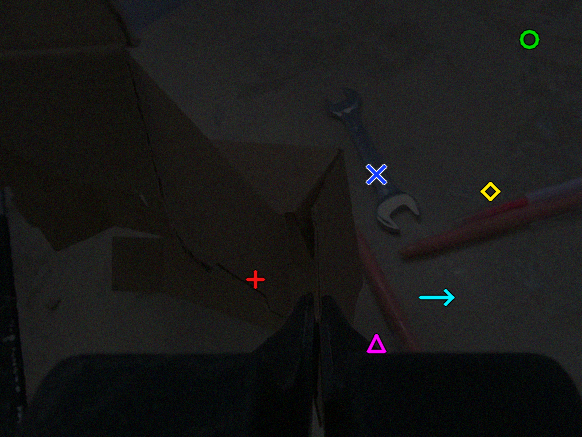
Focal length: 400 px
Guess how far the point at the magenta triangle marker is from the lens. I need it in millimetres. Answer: about 256 mm
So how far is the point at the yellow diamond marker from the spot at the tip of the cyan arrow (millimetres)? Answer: about 90 mm
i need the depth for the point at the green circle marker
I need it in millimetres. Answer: about 356 mm
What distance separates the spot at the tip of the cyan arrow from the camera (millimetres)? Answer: about 256 mm
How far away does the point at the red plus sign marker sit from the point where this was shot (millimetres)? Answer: about 154 mm
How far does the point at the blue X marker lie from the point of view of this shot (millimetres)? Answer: about 324 mm
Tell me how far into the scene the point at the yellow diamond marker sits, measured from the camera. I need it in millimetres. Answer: about 286 mm
